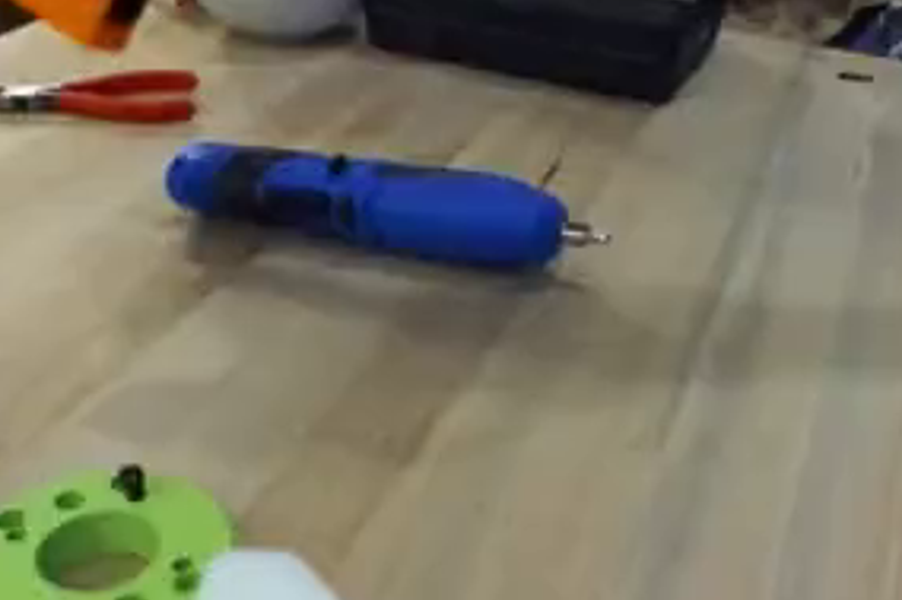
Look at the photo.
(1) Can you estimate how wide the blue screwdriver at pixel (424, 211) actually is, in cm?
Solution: 4.2 cm
